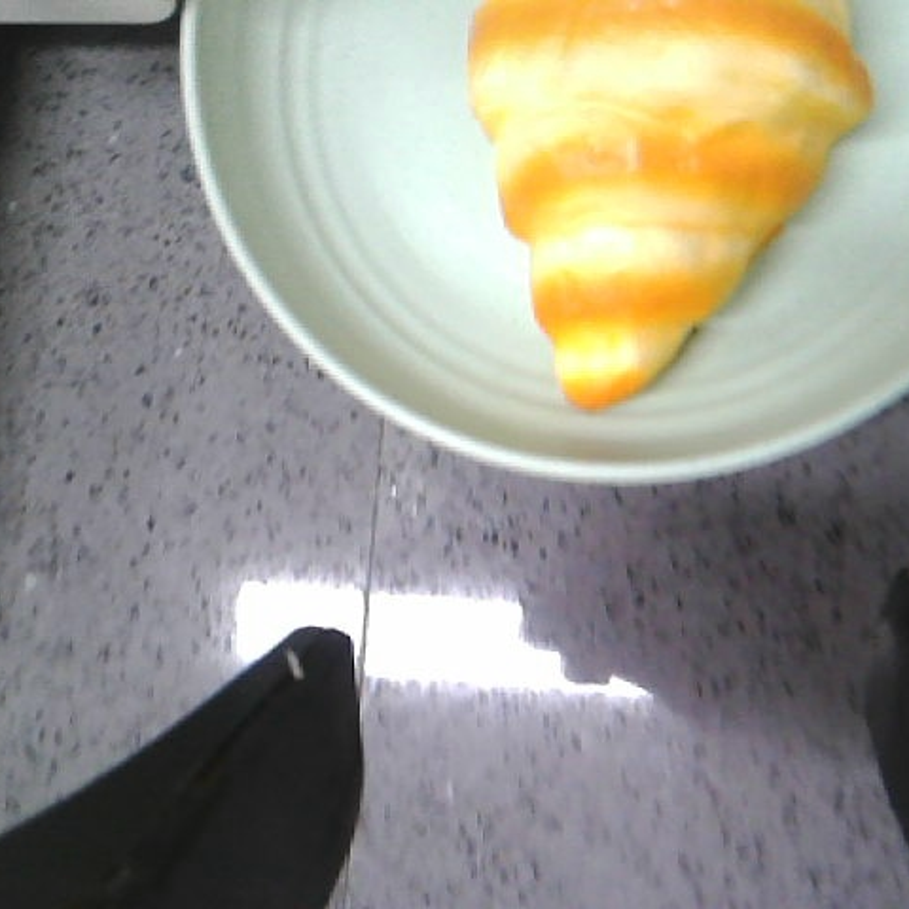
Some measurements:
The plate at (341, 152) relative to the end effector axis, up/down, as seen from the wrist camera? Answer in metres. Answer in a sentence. Jog 0.055 metres up.
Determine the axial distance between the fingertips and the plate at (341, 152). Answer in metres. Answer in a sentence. It's 0.137 metres.
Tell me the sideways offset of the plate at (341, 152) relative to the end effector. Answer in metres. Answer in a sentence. It's 0.064 metres to the left.
